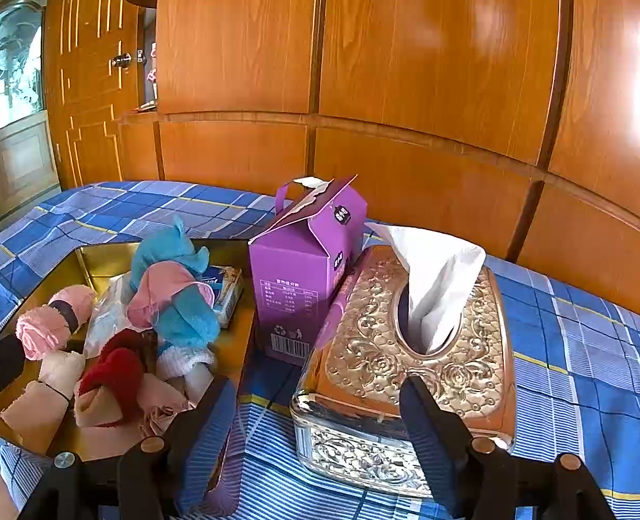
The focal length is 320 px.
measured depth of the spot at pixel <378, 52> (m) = 0.412
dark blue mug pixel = not in the image
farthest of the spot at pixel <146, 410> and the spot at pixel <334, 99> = spot at pixel <334, 99>
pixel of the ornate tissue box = <376, 347>
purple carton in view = true
